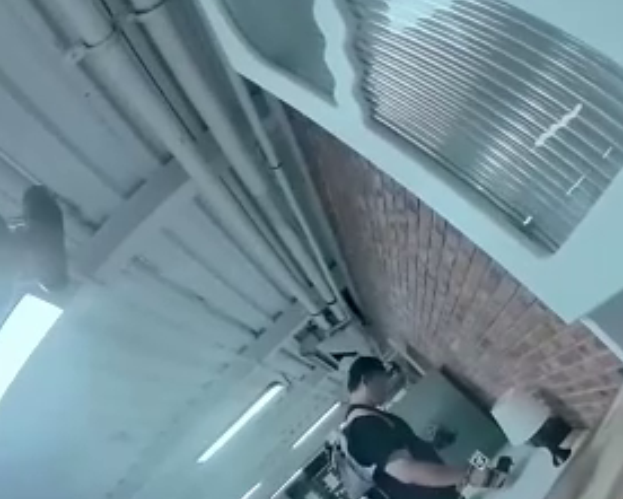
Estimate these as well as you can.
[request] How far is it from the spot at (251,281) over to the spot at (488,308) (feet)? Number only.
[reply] 6.8
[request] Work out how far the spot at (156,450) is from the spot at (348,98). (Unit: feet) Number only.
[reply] 12.6
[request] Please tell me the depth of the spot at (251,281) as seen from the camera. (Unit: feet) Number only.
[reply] 9.4
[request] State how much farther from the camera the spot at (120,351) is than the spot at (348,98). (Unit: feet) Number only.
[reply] 6.2
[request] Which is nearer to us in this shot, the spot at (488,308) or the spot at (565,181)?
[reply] spot at (565,181)
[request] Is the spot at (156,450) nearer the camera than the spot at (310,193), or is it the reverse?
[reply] spot at (310,193)
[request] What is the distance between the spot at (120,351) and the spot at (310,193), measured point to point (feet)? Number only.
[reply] 5.4
